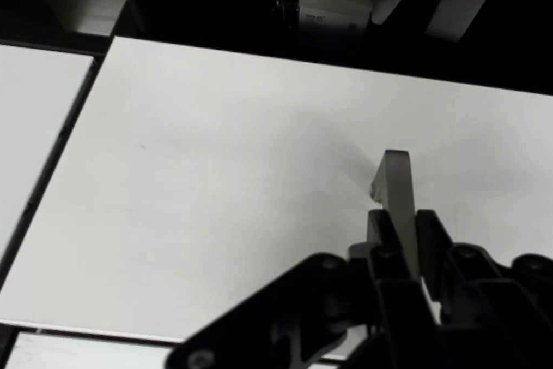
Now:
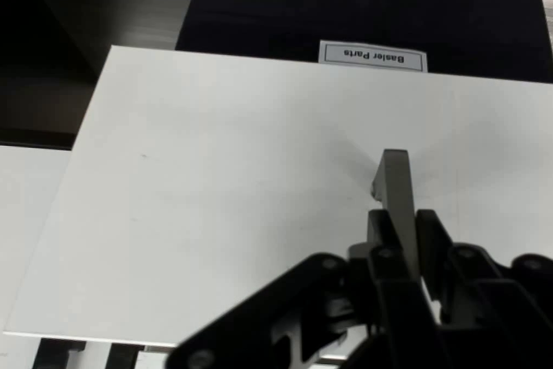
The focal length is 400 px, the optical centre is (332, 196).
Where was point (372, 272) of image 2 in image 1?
on the gripper
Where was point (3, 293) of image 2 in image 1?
out of view
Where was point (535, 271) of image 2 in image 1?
on the gripper
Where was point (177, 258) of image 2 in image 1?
out of view
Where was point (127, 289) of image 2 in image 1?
out of view
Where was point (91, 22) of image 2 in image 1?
out of view
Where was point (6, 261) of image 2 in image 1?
out of view
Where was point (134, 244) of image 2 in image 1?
out of view
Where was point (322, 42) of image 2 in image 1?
out of view
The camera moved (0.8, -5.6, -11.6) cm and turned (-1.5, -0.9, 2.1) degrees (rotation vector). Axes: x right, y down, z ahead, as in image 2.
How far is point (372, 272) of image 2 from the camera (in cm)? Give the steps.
Match in image 1: it moves with the camera, so can't triangulate
Estimated depth ≈ 11.6 cm
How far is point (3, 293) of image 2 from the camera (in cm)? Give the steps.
Match in image 1: out of view, so can't triangulate
Estimated depth ≈ 32.4 cm
